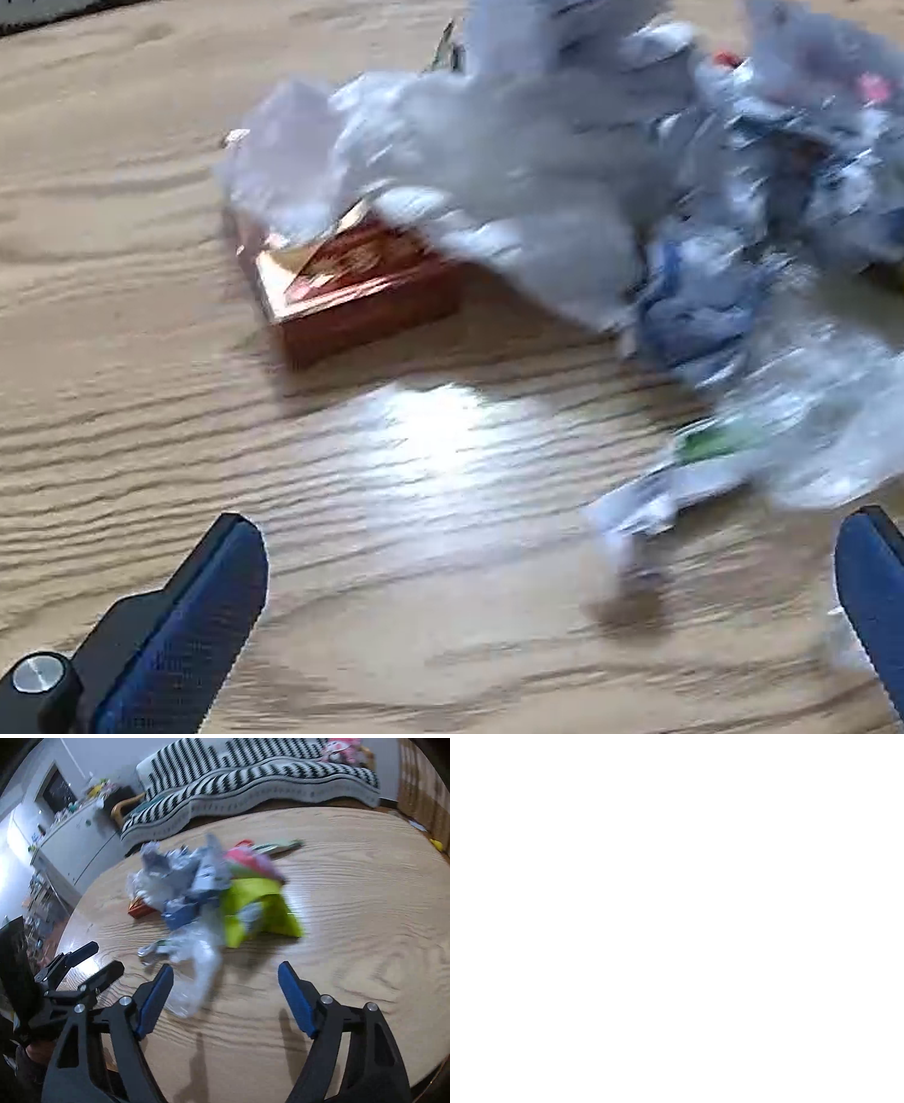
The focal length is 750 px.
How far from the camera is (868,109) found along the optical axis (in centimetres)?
18.0

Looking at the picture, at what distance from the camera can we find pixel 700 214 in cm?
19.6

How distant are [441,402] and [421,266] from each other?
0.038m

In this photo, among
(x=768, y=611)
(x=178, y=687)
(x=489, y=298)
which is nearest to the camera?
(x=178, y=687)

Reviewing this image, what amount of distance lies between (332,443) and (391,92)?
9.5 centimetres

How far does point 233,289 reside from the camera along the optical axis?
0.759 ft

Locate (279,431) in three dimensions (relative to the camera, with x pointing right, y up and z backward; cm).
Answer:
(-4.7, -1.8, -19.8)

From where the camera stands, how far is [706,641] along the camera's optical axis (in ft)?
0.522

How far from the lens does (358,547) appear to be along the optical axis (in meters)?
0.178

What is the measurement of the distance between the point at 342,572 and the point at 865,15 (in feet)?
1.471

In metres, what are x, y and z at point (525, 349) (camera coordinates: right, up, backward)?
(0.021, 0.005, -0.215)

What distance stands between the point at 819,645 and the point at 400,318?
0.143 meters

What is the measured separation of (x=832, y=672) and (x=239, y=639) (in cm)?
13.4

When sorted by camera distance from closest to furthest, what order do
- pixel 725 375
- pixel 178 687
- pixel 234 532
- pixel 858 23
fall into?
pixel 178 687, pixel 234 532, pixel 725 375, pixel 858 23

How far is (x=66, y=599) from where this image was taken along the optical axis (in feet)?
0.545

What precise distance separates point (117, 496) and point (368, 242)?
10.0cm

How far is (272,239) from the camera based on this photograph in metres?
0.207

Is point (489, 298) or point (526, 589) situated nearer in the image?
point (526, 589)

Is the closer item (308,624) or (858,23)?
(308,624)

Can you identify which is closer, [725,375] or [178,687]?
[178,687]

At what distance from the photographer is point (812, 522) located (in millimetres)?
177

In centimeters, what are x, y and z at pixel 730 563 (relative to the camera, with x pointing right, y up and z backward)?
(6.8, -5.0, -17.1)

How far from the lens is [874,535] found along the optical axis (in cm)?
9.5
